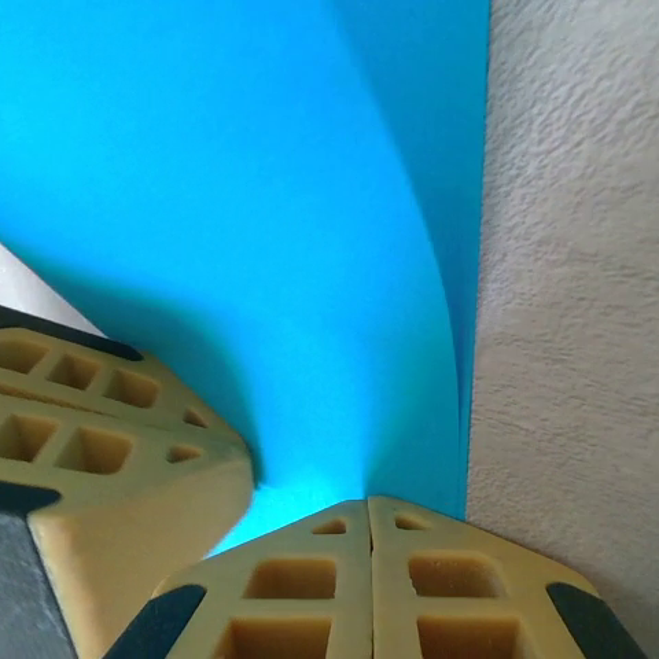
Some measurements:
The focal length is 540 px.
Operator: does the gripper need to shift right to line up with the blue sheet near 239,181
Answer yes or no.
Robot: No.
